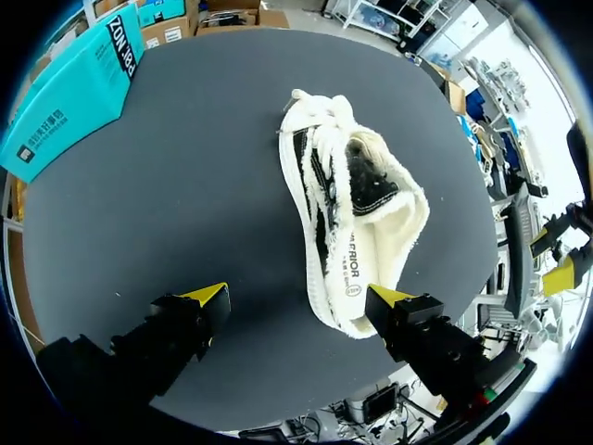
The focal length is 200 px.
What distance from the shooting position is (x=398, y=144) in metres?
0.275

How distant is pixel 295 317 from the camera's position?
0.187 meters

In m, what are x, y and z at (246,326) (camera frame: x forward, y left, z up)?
(0.173, 0.053, -0.112)

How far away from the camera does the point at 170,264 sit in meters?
0.166

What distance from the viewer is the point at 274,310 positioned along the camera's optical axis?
0.604ft

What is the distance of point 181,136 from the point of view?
0.192 metres

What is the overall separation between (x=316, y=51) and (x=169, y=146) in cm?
32.9

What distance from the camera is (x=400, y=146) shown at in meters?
0.276

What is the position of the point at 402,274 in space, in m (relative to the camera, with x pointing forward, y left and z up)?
(0.230, -0.140, -0.077)

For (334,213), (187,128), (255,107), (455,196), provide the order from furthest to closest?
(455,196) > (255,107) > (187,128) > (334,213)

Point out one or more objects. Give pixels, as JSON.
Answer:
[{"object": "teal shoebox", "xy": [69, 93]}, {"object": "shoe", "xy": [357, 213]}]

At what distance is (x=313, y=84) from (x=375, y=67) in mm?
218

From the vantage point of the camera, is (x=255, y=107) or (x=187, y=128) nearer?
(x=187, y=128)

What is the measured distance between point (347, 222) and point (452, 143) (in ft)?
1.492

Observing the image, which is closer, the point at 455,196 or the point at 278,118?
the point at 278,118

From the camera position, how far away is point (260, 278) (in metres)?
0.187

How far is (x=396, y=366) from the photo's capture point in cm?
20.3

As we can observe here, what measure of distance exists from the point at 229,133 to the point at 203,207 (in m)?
0.092
